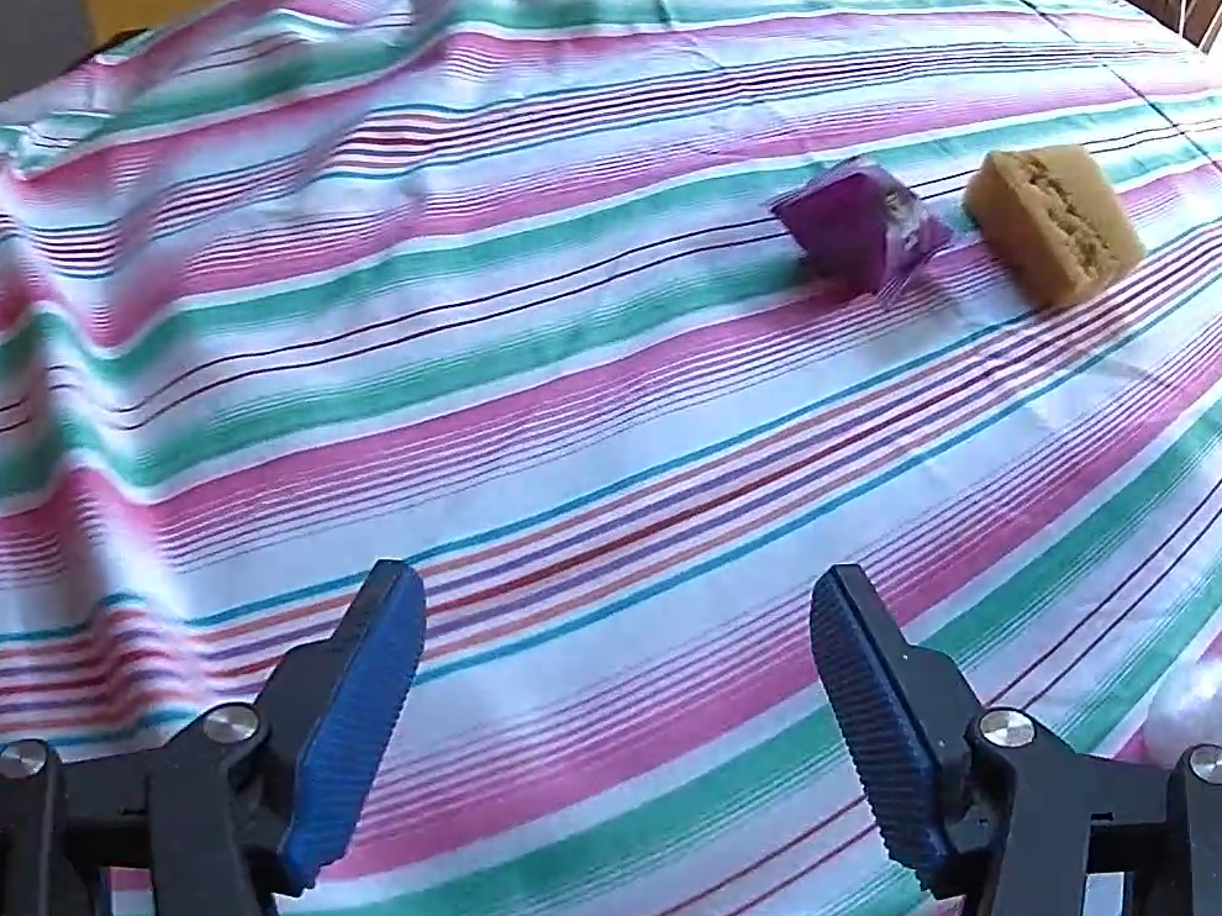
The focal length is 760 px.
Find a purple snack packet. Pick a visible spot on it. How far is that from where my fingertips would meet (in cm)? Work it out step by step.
Where the fingertips would meet: at (613, 571), depth ~ 13.1 cm
Purple snack packet: at (857, 225), depth ~ 24.8 cm
Forward = object depth - fingertip depth = 24.8 - 13.1 = 11.7 cm
Right of the fingertips ~ 8.4 cm
Down from the fingertips ~ -8.6 cm
Distance = sqrt(forward**2 + right**2 + down**2) = sqrt(11.7**2 + 8.4**2 + (-8.6)**2) = 16.8 cm
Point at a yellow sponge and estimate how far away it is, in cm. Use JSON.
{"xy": [1049, 214], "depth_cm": 26.4}
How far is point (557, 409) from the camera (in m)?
0.215
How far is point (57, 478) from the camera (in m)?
0.168
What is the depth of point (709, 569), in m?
0.189
